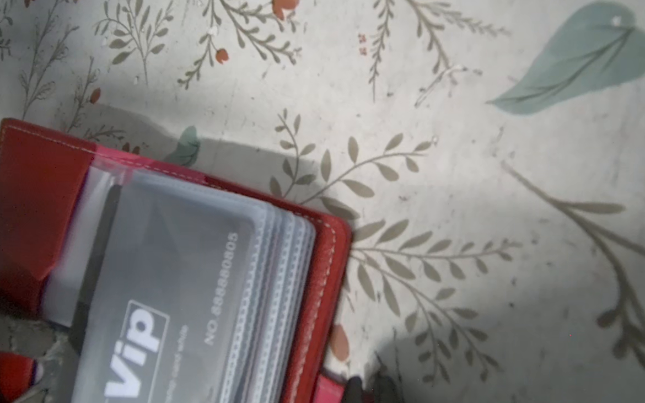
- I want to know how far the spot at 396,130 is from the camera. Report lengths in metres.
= 0.100
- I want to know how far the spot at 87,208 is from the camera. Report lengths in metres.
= 0.130
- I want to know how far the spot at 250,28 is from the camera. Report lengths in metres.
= 0.132
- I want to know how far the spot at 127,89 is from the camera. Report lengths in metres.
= 0.168
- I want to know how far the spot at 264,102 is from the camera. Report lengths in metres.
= 0.126
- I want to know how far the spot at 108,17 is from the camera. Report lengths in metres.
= 0.180
